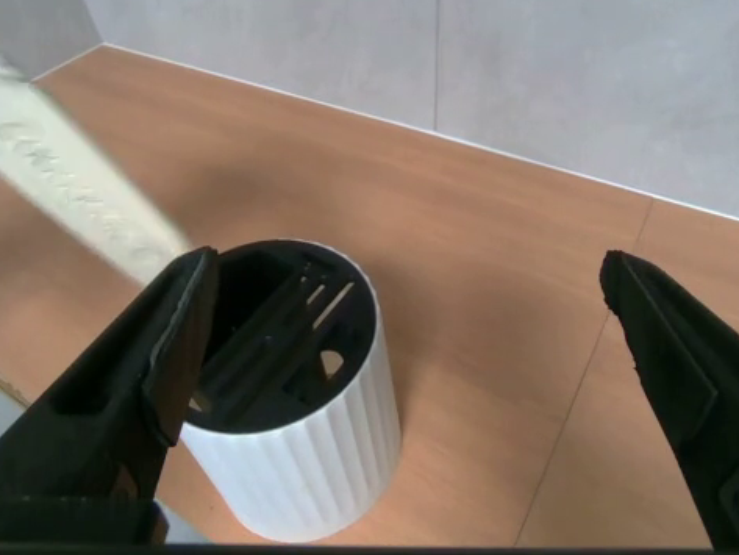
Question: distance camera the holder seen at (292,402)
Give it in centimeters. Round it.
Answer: 30

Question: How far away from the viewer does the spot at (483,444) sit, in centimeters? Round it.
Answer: 49

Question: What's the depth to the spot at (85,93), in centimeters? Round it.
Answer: 102

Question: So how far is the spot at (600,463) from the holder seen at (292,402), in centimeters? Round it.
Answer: 32

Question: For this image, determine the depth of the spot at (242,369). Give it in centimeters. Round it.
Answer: 31

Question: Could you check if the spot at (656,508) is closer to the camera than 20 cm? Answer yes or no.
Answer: no

